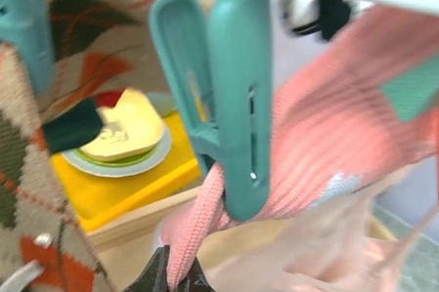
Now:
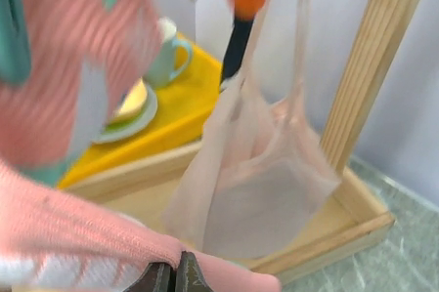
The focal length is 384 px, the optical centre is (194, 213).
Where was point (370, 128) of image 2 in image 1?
hidden
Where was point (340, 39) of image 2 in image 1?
hidden
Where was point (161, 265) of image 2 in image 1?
on the gripper
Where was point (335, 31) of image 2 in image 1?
hidden
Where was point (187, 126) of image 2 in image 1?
hidden
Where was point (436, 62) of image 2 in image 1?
hidden
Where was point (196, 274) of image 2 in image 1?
on the gripper
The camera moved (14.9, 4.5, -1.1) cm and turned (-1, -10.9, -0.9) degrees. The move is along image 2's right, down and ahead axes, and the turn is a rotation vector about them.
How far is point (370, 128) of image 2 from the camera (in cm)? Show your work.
In image 1: hidden, so can't triangulate
Estimated depth ≈ 62.8 cm
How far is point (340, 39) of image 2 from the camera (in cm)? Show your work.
In image 1: hidden, so can't triangulate
Estimated depth ≈ 59.0 cm
